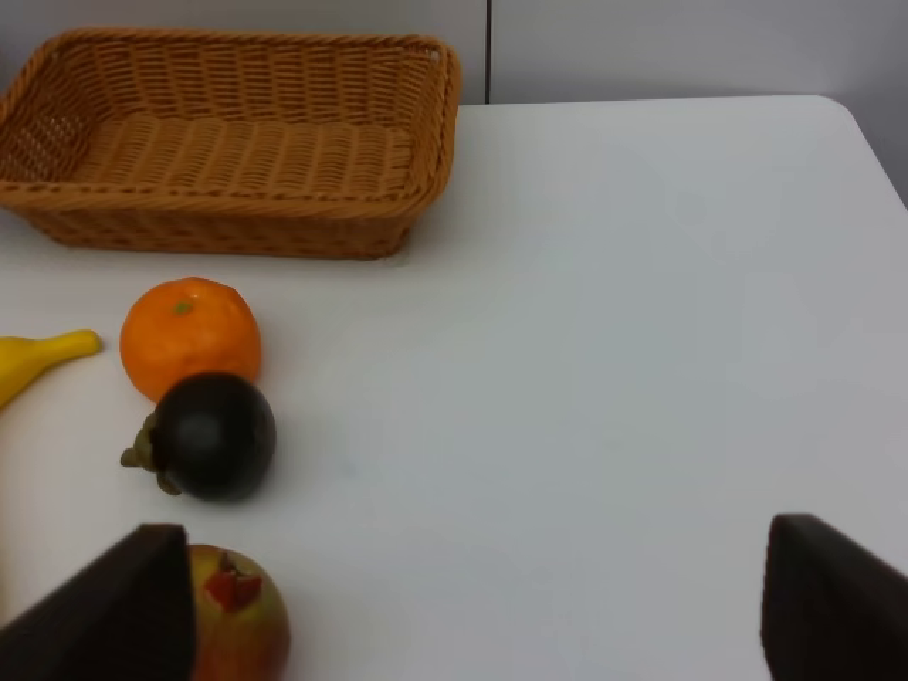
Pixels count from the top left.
[request] Jaw opening for the mangosteen, in cm? Format: JSON
[reply] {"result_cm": 5.9}
[request] Of the pomegranate and the light orange-brown basket, which lies nearer to the camera? Format: JSON
[reply] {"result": "pomegranate"}
[request] Tell me the distance from the viewpoint to the mangosteen. [cm] Format: JSON
[reply] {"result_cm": 39.5}
